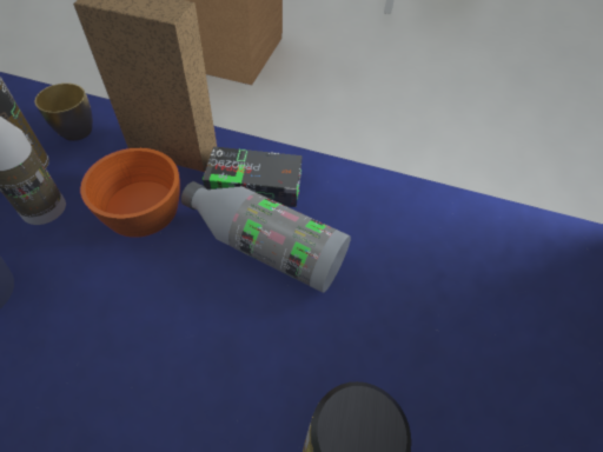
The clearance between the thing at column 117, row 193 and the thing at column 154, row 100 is 2.7 cm.
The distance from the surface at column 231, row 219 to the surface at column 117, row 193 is 17.8 cm.
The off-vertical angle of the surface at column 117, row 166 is 9 deg.
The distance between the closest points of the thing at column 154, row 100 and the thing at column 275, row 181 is 1.0 cm.
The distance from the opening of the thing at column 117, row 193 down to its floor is 4.5 cm.
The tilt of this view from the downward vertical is 36 deg.
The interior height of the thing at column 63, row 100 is 5.5 cm.
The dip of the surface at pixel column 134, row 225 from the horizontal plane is 80 deg.
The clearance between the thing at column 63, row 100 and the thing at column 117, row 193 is 9.7 cm.
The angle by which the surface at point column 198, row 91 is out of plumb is 0 deg.
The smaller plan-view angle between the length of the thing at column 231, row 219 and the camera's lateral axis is 28 deg.
